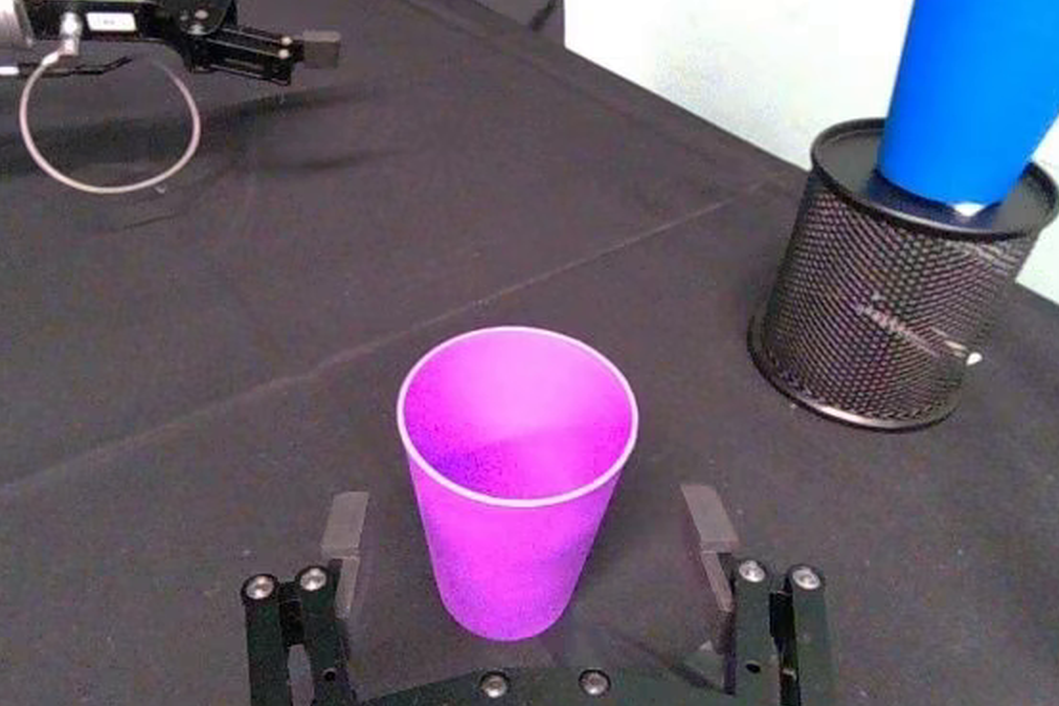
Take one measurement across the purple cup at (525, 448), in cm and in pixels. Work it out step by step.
Real span ≈ 8.6 cm
Opposite edges: (496, 328), (564, 608)
Apparent span = √((564 − 496)² + (608 − 328)²) = 288 px
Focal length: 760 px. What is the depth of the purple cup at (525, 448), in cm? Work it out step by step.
Distance = focal length × real span / apparent span = 760 × 8.6 / 288 = 22.7 cm
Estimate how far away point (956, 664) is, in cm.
22.6
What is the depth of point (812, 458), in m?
0.292
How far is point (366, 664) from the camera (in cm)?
22.5
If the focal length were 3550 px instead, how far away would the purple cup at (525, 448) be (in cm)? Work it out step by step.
Distance = focal length × real span / apparent span = 3550 × 8.6 / 288 = 106.0 cm
